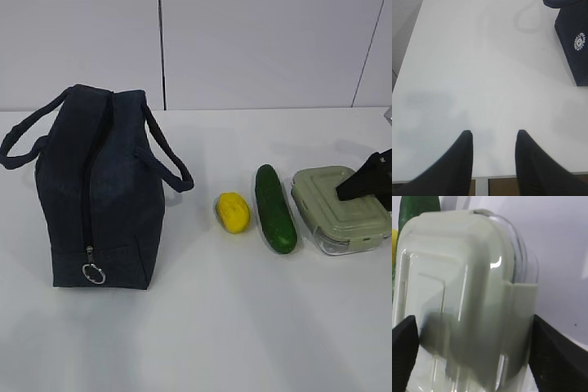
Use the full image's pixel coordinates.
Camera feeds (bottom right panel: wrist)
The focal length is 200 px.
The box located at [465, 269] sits 9 centimetres from the camera.
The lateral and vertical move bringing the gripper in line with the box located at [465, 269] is 0 centimetres to the left and 4 centimetres up.
